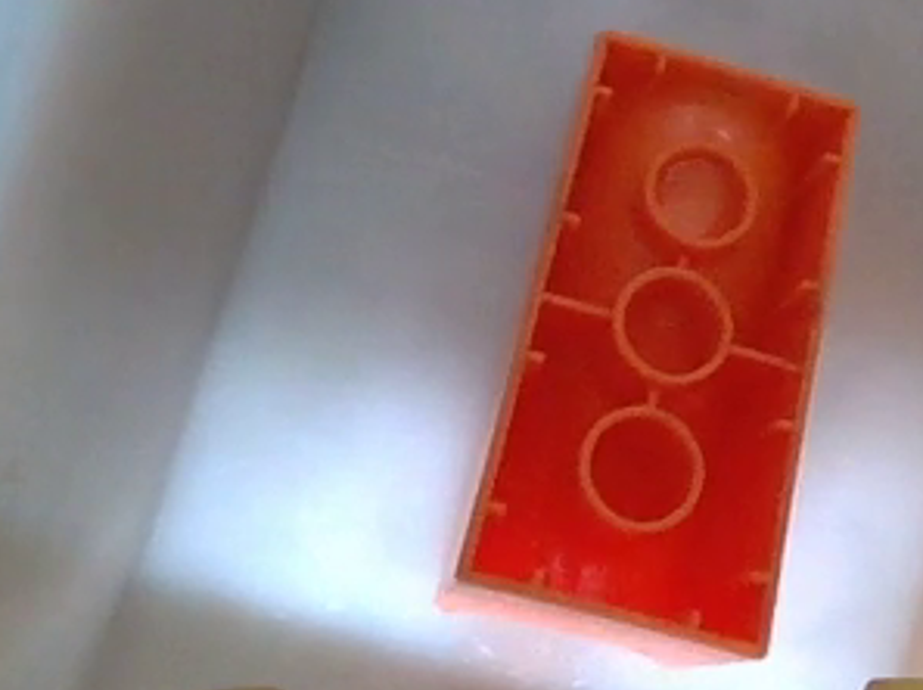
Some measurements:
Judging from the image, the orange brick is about 6.1 centimeters long.
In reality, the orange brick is 3.0 centimeters wide.
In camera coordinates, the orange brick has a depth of 13.0 centimeters.
